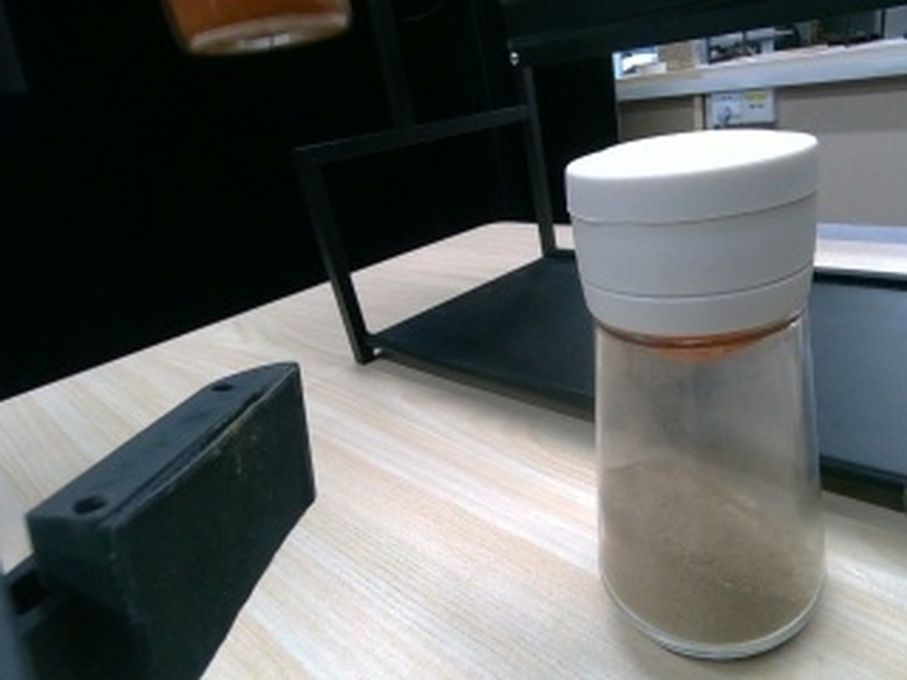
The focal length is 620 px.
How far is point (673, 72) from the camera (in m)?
1.65
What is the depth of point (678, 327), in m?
0.14
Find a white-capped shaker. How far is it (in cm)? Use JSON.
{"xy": [701, 383], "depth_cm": 14.4}
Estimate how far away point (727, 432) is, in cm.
14.8
